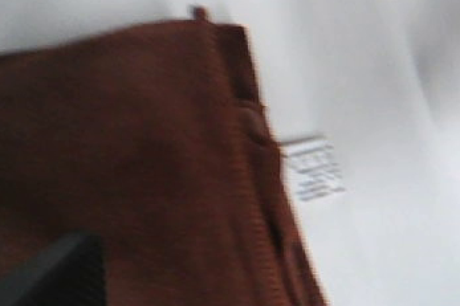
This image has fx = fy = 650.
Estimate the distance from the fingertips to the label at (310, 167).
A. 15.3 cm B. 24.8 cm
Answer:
A
